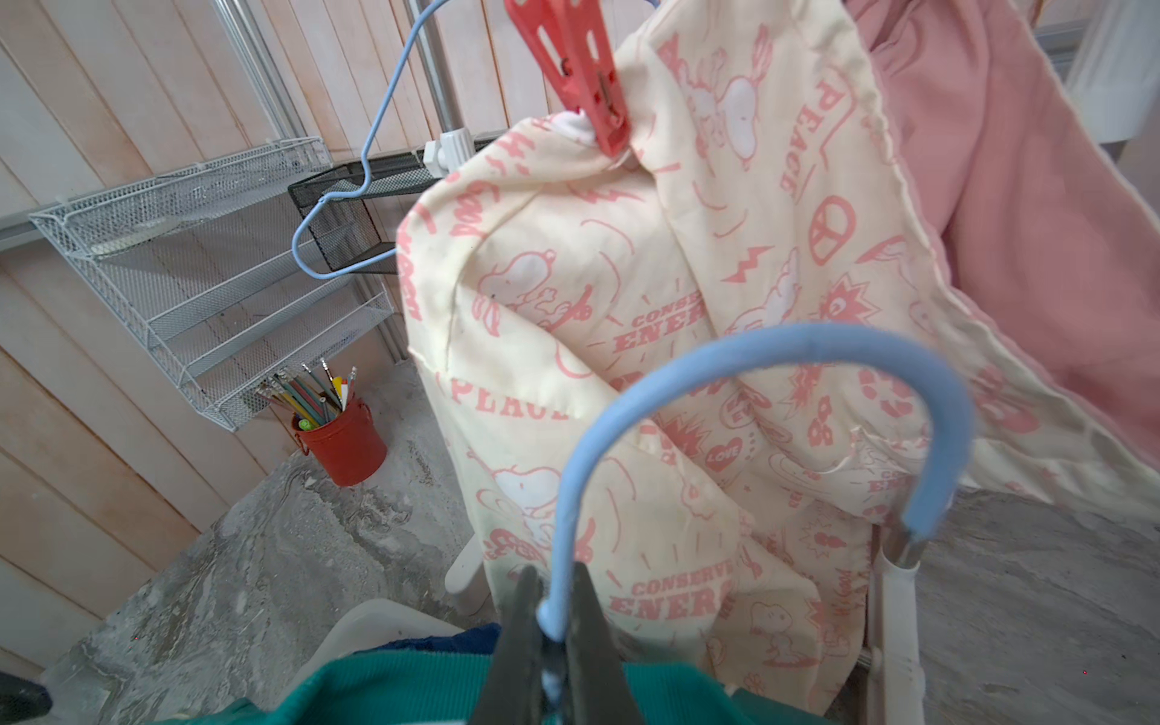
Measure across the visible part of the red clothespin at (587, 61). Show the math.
Actual size ≈ 2.0 cm
Edge pixels: (551, 83), (610, 48)
Size in pixels = √((610 − 551)² + (83 − 48)²) = 69 px
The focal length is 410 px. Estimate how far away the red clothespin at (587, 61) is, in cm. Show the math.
Depth = focal length × actual size ÷ size in pixels = 410 × 2.0 ÷ 69 = 11.9 cm
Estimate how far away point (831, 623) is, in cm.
34.2
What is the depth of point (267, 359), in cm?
66.4
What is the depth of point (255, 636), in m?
0.484
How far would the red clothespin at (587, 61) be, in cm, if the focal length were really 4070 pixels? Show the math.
Depth = focal length × actual size ÷ size in pixels = 4070 × 2.0 ÷ 69 = 118.0 cm
